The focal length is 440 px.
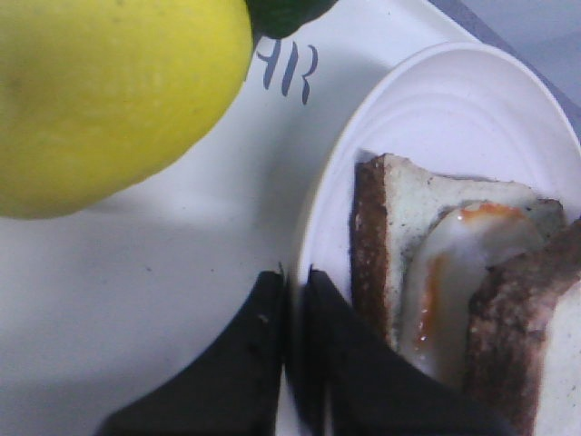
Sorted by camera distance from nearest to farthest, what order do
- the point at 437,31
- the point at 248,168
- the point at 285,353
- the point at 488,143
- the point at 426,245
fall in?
1. the point at 285,353
2. the point at 426,245
3. the point at 248,168
4. the point at 488,143
5. the point at 437,31

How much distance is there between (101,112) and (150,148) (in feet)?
0.044

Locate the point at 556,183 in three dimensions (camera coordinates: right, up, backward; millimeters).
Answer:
(129, 7, -218)

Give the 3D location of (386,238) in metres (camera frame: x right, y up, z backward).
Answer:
(0.032, -0.014, -0.149)

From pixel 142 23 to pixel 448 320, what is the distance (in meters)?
0.126

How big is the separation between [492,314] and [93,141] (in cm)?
12.1

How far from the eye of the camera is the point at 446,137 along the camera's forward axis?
0.642 ft

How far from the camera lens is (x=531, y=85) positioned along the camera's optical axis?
0.192 m

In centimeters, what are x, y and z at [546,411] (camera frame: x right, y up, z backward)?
(7.3, -6.1, -12.8)

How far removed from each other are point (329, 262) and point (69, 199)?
0.278 feet

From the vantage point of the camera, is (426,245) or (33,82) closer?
(33,82)

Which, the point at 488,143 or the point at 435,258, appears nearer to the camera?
the point at 435,258

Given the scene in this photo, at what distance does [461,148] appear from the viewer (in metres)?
0.201

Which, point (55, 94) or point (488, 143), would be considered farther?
point (488, 143)

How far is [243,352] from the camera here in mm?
79

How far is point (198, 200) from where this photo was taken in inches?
6.47

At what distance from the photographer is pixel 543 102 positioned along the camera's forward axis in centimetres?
19.8

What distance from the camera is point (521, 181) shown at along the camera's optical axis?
8.65 inches

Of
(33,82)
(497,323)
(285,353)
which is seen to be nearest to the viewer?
(33,82)

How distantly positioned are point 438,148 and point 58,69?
0.509ft

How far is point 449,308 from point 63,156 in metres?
0.124

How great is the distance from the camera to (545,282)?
13.8cm

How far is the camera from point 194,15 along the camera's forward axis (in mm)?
96
